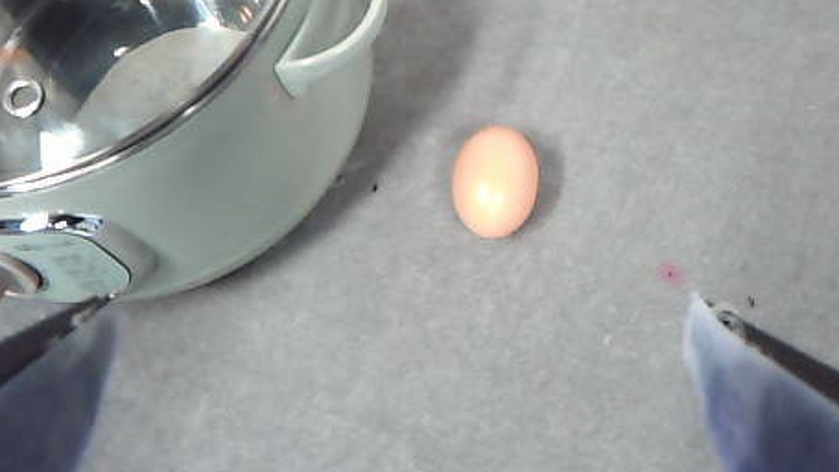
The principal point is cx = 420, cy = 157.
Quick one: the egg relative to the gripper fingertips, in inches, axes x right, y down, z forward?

(1.3, -0.8, 10.7)

